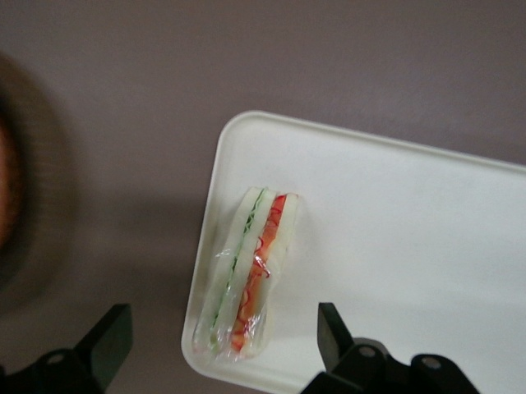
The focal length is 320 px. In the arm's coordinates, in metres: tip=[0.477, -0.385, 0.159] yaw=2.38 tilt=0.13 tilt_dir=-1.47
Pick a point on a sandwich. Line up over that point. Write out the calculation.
Sandwich: at (247, 272)
Where the gripper would land: (264, 250)
Offset right in the image ≈ -0.013 m
Offset up in the image ≈ -0.017 m
Image right, in the arm's axes = (cos(yaw), sin(yaw)) = (cos(2.38), sin(2.38)) = (-0.724, 0.690)
Image up, in the arm's axes = (-sin(yaw), cos(yaw)) = (-0.690, -0.724)
Move = offset right × image right + offset up × image up = -0.013 × (-0.724, 0.690) + (-0.017) × (-0.690, -0.724) = (0.021, 0.003) m
New position = tip + move = (0.477, -0.385) + (0.021, 0.003) = (0.498, -0.382) m
Length of the move = √(0.021² + 0.003²) = 0.021 m
Already lined up (within 0.02 m)? 0.021 ≥ 0.02, so no
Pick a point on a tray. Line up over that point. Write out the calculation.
Tray: at (394, 255)
Where the gripper would land: (264, 250)
Offset right in the image ≈ 0.121 m
Offset up in the image ≈ -0.012 m
Image right, in the arm's axes = (cos(yaw), sin(yaw)) = (cos(2.38), sin(2.38)) = (-0.724, 0.690)
Image up, in the arm's axes = (-sin(yaw), cos(yaw)) = (-0.690, -0.724)
Move = offset right × image right + offset up × image up = 0.121 × (-0.724, 0.690) + (-0.012) × (-0.690, -0.724) = (-0.079, 0.092) m
New position = tip + move = (0.477, -0.385) + (-0.079, 0.092) = (0.398, -0.293) m
Length of the move = √((-0.079)² + 0.092²) = 0.121 m
Already lined up (within 0.02 m)? 0.121 ≥ 0.02, so no
